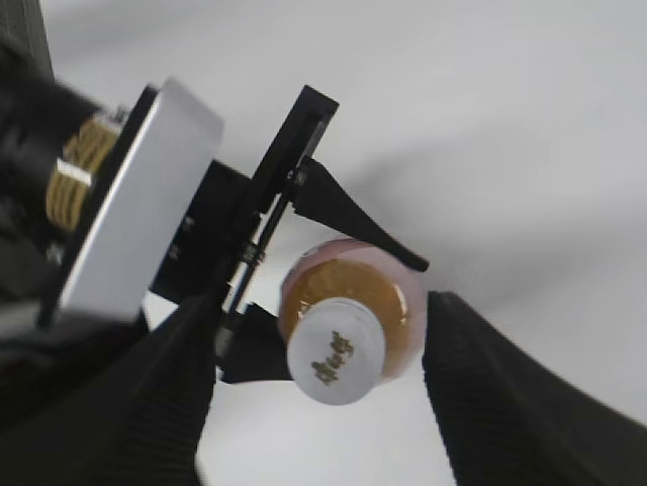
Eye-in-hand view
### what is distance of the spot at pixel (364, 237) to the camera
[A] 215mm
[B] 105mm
A

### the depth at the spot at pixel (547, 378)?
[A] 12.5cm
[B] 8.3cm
B

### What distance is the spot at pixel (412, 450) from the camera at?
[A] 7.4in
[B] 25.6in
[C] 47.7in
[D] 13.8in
D

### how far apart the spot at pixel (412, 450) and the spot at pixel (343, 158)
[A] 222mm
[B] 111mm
A

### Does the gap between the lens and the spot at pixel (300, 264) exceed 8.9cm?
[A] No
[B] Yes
B

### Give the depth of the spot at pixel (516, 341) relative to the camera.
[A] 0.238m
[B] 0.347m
B

